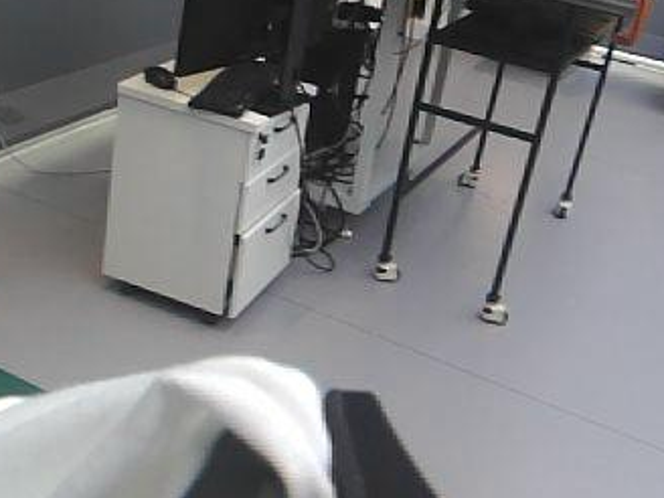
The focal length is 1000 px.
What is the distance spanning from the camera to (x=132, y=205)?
7.079 ft

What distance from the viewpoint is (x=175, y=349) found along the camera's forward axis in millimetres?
2158

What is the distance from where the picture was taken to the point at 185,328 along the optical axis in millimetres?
2224

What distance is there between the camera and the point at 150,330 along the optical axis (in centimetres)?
219.7

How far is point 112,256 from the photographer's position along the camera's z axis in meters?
2.247

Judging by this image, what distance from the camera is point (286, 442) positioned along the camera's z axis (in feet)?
0.335

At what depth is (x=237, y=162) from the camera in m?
1.998

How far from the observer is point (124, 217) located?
2.183 meters

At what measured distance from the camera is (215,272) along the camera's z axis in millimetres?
2146

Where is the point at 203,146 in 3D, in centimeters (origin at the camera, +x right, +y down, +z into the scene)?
(-26.1, -20.8, 201.2)
